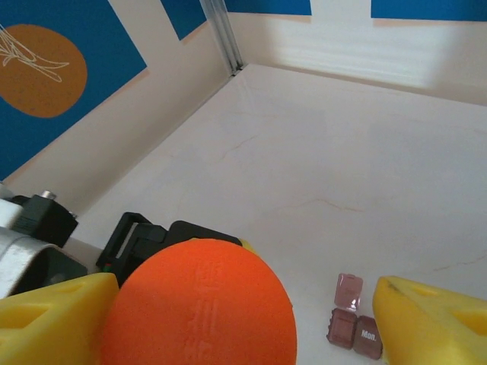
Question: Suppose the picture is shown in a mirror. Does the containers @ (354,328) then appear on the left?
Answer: yes

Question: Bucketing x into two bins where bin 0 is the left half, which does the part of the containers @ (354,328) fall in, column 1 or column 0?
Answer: column 1

